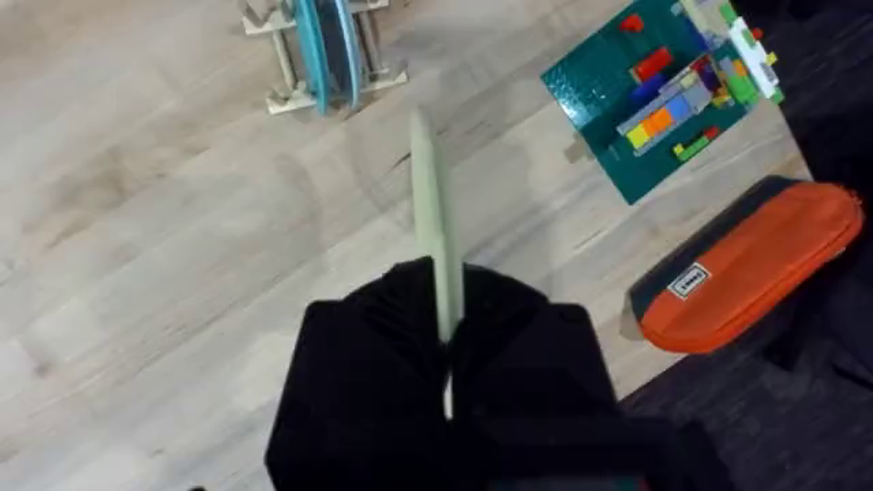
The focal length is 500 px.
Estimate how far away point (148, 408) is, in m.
0.48
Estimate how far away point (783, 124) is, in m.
0.52
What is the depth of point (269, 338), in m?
0.48
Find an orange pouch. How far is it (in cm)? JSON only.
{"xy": [750, 266], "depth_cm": 45.4}
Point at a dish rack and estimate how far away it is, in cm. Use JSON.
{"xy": [321, 62], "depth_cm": 34.7}
